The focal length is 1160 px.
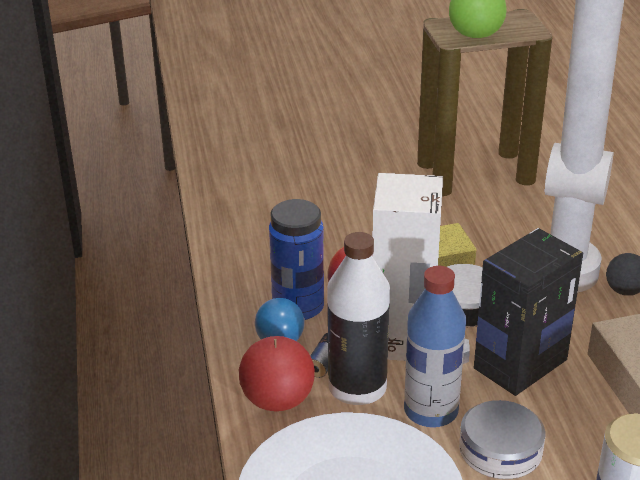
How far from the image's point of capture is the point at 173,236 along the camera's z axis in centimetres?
269.5

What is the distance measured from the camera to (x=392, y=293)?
1.250 m

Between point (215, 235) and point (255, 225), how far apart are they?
56 mm

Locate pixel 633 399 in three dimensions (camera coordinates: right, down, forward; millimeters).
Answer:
(329, 167, 1215)

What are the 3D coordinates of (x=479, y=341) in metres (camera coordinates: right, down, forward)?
(0.174, 0.111, 1.264)

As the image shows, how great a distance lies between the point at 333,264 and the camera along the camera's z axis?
1.357 meters

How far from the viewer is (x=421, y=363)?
1.172 metres

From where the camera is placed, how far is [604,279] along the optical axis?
1.422 meters

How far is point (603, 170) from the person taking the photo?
1307mm

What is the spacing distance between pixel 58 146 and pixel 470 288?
1.346 meters

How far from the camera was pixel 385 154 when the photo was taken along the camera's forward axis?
1.667 m

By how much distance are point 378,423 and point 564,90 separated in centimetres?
81.8

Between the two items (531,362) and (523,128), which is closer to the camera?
(531,362)

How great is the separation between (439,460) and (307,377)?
0.533 ft

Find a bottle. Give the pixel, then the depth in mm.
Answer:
(358, 324), 1182 mm

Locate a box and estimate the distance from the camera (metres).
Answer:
(405,244), 1.210 metres

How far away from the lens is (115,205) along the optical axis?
280.4 centimetres

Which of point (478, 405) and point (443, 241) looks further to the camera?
point (443, 241)

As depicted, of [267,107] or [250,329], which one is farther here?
[267,107]
